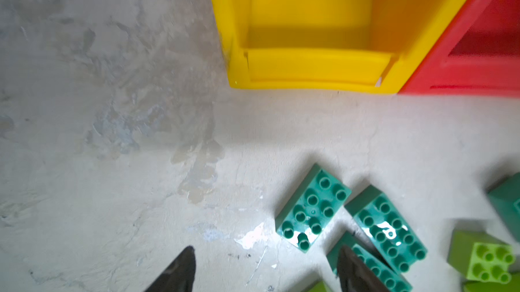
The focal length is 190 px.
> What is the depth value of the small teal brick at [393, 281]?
161 millimetres
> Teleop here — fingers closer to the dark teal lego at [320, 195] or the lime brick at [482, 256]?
the dark teal lego
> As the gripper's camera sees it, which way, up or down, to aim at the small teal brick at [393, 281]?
down
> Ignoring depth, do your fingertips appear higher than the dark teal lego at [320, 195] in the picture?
no
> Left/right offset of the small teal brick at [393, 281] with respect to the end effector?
right: 107 millimetres
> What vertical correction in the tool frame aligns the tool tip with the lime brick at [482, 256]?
down: 60 millimetres
